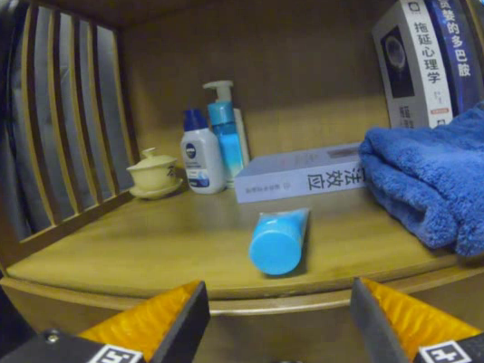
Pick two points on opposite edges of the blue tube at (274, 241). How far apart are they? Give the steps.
Physical span ≈ 3.2 cm
Edge pixels: (251, 240), (306, 244)
Apparent span = √((306 - 251)² + (244 - 240)²) = 55 px
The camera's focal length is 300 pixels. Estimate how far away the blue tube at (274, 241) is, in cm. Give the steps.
Distance = focal length · physical span / apparent span = 300 · 3.2 / 55 = 17.5 cm
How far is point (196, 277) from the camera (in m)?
0.182
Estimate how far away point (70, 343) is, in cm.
6.1
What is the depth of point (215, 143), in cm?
41.2
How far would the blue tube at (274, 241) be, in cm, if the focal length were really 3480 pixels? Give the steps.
Distance = focal length · physical span / apparent span = 3480 · 3.2 / 55 = 202.5 cm
